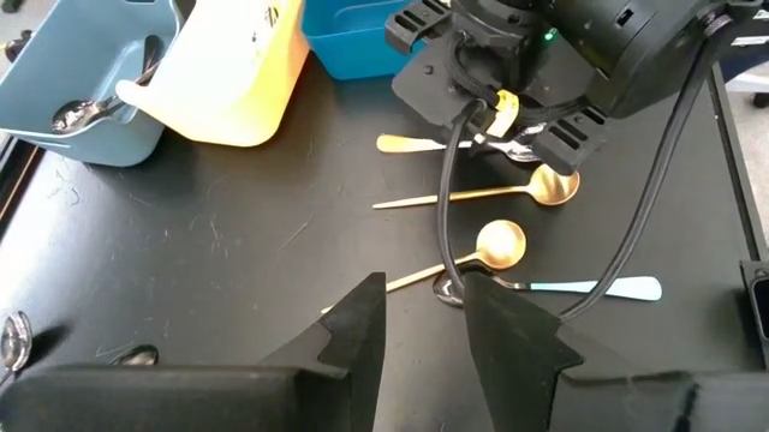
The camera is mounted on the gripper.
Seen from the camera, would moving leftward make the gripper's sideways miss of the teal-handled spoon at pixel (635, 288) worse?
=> yes
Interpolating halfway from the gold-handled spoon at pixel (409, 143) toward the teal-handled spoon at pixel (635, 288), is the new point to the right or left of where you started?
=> right
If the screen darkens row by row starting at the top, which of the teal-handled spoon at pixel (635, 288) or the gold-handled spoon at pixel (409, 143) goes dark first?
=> the gold-handled spoon
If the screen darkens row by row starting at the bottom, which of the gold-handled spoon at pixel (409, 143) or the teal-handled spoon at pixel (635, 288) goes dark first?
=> the teal-handled spoon
